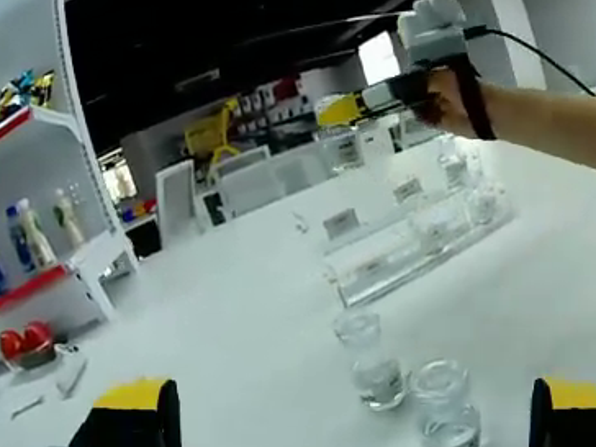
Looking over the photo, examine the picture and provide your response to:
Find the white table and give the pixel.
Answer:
[230,388]

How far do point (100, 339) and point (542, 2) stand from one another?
19.552 feet

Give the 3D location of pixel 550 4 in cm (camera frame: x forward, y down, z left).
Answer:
(326.6, -325.4, -352.9)

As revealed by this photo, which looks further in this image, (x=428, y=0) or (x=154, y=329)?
(x=154, y=329)

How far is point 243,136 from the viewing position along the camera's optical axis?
19.522 feet

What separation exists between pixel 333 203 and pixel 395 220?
50.1 centimetres

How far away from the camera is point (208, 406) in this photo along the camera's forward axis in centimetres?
35.7

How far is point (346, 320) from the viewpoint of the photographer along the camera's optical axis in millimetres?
276

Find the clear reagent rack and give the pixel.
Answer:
[410,246]

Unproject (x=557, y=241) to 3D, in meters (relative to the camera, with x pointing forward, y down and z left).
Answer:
(0.389, 0.028, -0.363)

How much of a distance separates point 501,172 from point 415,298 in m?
0.521

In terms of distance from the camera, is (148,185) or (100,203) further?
(148,185)

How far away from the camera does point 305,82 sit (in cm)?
559.4

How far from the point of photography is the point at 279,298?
0.561m

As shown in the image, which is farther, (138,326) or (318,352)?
(138,326)

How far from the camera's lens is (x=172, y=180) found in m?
1.552

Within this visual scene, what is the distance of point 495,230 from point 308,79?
5652 mm

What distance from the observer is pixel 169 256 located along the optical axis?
1.095m

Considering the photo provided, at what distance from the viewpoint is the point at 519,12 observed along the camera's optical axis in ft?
10.597
